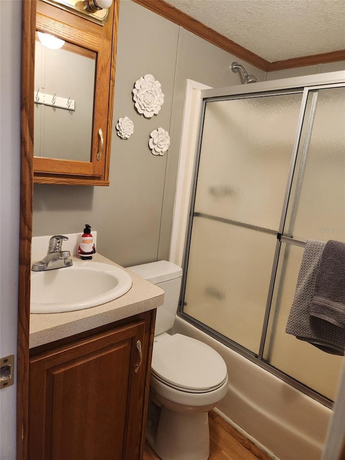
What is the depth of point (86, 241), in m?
1.522
